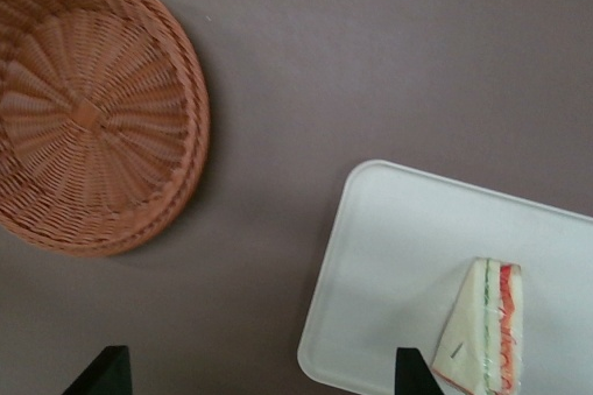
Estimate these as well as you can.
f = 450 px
How far is the sandwich displaced sideways from the gripper fingers (cm)? Positive means left. Answer: -19.2
How far in front of the tool tip does the sandwich sit along the approach axis, ignoring sideways offset (cm)? Answer: 25.6
